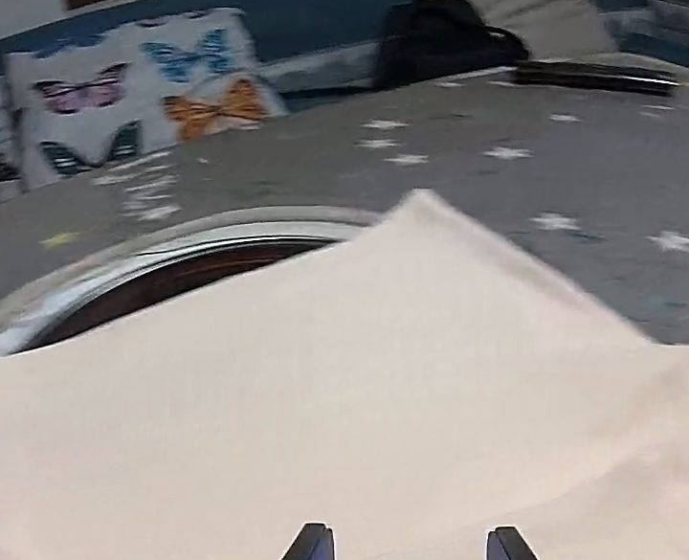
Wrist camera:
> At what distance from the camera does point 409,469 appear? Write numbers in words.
Two hundred thirty-nine millimetres
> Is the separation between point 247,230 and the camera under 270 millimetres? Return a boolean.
False
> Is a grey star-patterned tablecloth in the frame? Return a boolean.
True
